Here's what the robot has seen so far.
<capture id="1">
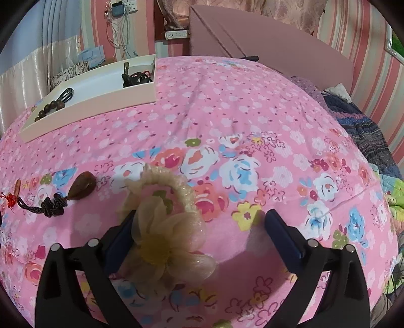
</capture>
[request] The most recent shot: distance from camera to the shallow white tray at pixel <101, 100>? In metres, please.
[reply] 0.188 metres
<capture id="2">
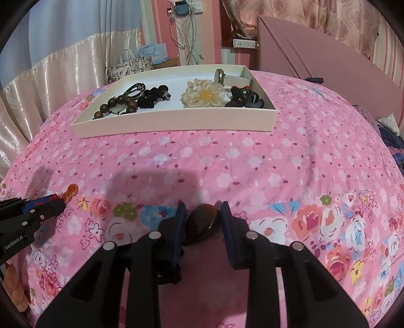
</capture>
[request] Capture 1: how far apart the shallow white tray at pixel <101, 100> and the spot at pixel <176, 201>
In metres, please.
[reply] 0.199 metres
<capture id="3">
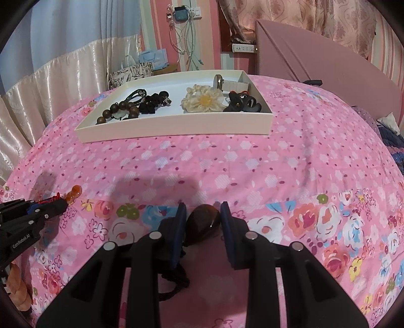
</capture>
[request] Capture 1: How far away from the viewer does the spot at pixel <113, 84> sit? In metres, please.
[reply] 0.280 metres
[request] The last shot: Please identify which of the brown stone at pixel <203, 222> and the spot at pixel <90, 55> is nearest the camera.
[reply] The brown stone at pixel <203, 222>
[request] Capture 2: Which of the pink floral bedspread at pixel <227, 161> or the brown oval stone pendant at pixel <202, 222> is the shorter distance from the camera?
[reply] The brown oval stone pendant
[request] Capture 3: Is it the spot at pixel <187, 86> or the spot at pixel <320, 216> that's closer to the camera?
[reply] The spot at pixel <320, 216>
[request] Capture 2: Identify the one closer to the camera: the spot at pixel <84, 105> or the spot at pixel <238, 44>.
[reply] The spot at pixel <84, 105>
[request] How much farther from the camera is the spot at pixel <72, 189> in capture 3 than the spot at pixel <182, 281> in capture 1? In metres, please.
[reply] 0.078 metres
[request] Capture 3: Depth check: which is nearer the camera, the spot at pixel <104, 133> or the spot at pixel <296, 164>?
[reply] The spot at pixel <296, 164>
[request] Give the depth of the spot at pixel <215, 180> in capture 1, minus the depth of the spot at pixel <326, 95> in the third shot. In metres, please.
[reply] -0.186 metres
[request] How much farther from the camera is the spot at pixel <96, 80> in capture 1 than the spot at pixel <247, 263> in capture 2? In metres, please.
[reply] 0.251 metres
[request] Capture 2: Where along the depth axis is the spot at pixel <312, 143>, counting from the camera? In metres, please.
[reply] 0.172 metres
